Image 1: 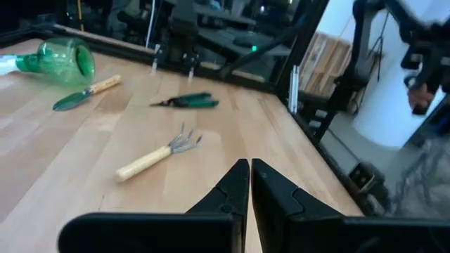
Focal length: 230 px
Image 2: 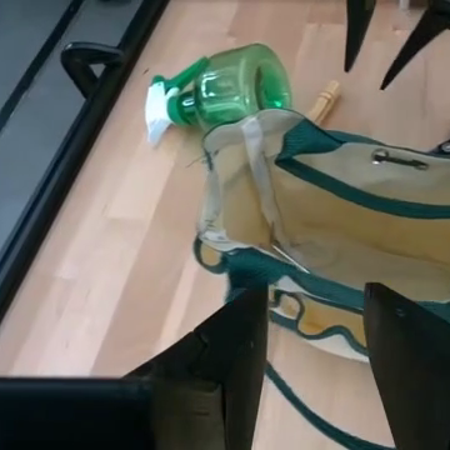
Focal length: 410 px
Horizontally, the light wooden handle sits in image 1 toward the left.
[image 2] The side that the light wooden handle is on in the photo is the right.
